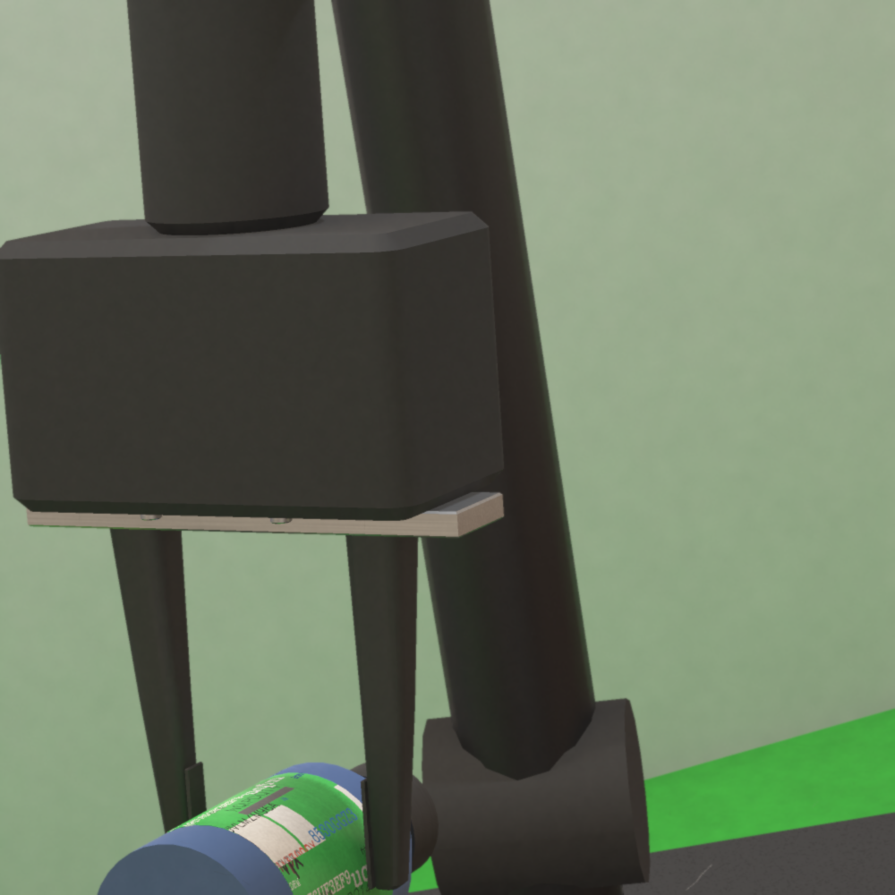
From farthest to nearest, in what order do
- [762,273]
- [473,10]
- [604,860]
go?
[762,273]
[604,860]
[473,10]

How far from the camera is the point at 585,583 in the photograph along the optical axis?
3330 millimetres

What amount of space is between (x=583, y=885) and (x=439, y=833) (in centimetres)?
6.2

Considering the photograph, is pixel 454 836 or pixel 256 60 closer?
pixel 256 60

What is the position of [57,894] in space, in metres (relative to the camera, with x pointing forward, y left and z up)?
(3.221, 0.407, -0.467)

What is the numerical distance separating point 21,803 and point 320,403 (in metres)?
2.573

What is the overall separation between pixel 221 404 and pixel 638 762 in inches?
23.29

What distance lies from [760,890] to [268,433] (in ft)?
2.618

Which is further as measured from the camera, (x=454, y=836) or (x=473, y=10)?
(x=454, y=836)

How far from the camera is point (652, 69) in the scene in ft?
10.531

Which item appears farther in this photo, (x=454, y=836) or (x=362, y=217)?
(x=454, y=836)

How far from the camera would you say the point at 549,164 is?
319.9cm

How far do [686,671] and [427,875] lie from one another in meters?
0.375

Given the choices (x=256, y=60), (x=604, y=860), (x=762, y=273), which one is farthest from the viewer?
(x=762, y=273)

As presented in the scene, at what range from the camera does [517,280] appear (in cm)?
114.7

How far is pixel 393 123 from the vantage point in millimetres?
1117

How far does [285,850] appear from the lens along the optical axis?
694 millimetres

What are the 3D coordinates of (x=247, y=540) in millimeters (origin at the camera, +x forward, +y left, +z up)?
(3193, 207, -96)

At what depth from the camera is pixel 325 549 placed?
3.223 metres

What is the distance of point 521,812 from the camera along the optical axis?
1.194 m

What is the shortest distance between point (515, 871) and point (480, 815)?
2.7cm

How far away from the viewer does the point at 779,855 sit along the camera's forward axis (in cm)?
145.9

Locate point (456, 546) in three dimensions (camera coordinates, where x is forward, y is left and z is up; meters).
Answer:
(1.170, -0.004, -0.037)
